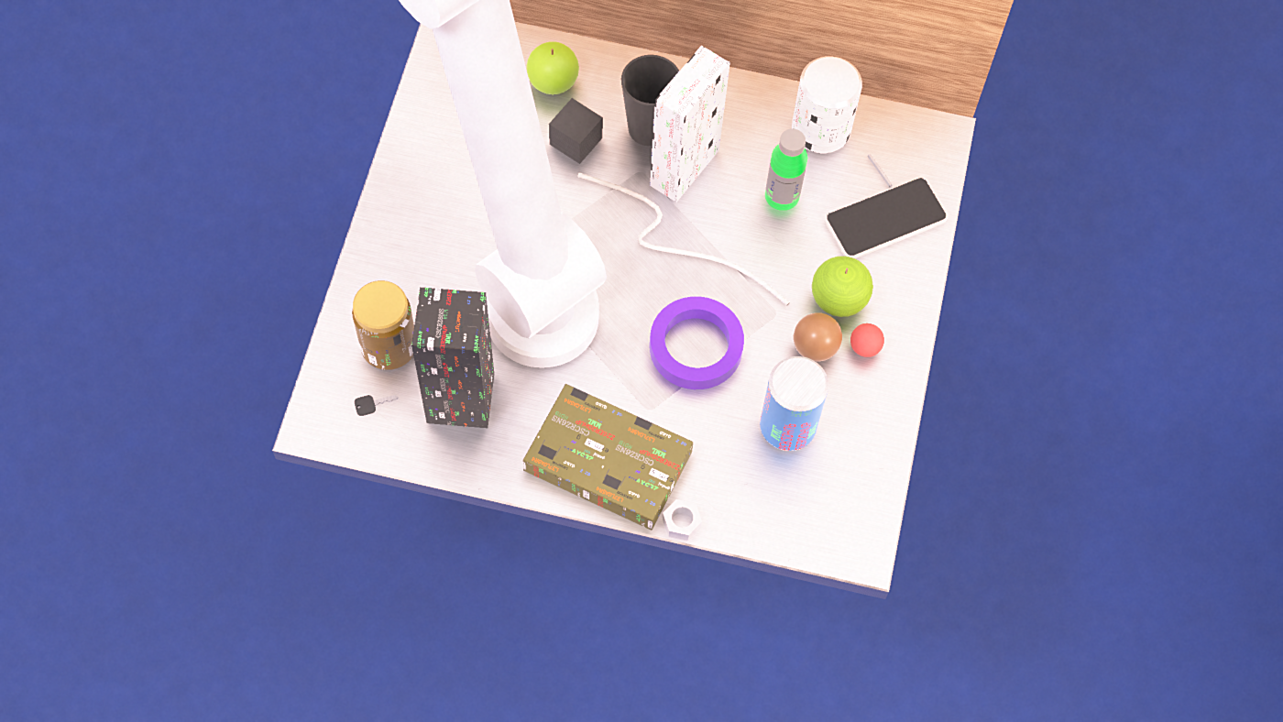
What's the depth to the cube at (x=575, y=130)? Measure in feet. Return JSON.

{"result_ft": 7.4}

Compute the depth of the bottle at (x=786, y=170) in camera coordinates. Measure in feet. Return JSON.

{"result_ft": 7.2}

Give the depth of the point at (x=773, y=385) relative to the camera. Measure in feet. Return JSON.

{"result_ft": 6.7}

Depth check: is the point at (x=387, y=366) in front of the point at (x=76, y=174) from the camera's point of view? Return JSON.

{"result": true}

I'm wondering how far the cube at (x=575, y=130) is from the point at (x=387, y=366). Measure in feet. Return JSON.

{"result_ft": 1.2}

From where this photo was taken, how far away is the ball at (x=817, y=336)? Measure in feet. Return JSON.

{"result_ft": 7.0}

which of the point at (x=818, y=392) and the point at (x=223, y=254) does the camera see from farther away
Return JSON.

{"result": "point at (x=223, y=254)"}

